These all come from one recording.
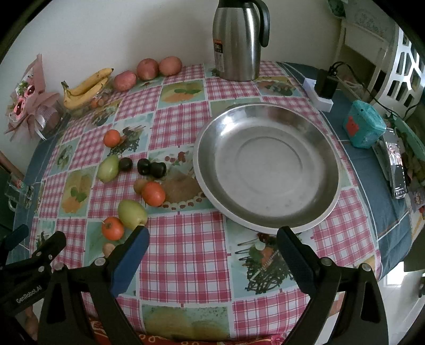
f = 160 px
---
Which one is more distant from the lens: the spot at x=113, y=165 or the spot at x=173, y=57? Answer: the spot at x=173, y=57
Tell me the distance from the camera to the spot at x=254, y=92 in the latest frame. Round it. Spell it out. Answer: thirty-four centimetres
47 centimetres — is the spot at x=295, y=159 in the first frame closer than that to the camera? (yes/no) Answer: yes
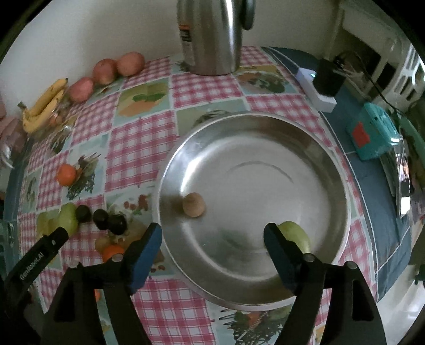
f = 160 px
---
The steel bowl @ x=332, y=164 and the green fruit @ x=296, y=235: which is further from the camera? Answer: the steel bowl
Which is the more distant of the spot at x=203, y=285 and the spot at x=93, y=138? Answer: the spot at x=93, y=138
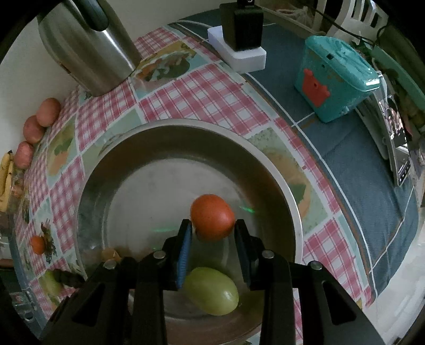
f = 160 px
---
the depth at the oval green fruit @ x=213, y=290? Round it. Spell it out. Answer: eleven centimetres
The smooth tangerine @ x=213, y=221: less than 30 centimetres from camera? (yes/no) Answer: yes
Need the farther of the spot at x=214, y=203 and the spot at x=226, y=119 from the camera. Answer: the spot at x=226, y=119
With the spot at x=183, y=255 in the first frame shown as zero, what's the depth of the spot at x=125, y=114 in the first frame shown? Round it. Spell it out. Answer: sixteen centimetres
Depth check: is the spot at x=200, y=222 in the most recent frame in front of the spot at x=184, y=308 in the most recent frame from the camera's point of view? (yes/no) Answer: yes
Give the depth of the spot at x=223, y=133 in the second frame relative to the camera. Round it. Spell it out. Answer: twenty-one centimetres
